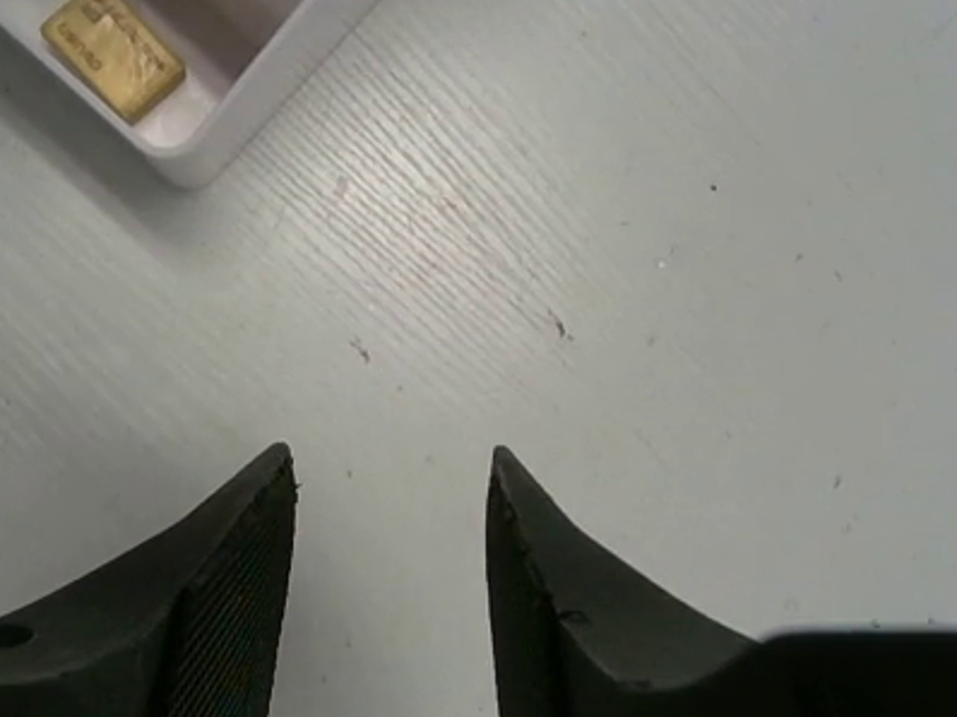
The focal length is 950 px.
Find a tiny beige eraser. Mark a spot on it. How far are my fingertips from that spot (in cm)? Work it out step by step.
Where the fingertips would meet: at (388, 468), depth ≈ 14.9 cm
Tiny beige eraser: at (99, 34), depth ≈ 25.0 cm
Forward = object depth - fingertip depth = 25.0 - 14.9 = 10.1 cm
Right of the fingertips ≈ -8.1 cm
Down from the fingertips ≈ -10.4 cm
Distance = √(forward² + right² + down²) = √(10.1² + (-8.1)² + (-10.4)²) = 16.6 cm
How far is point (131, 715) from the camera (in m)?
0.07
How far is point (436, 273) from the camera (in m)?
0.29
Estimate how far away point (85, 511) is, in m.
0.27
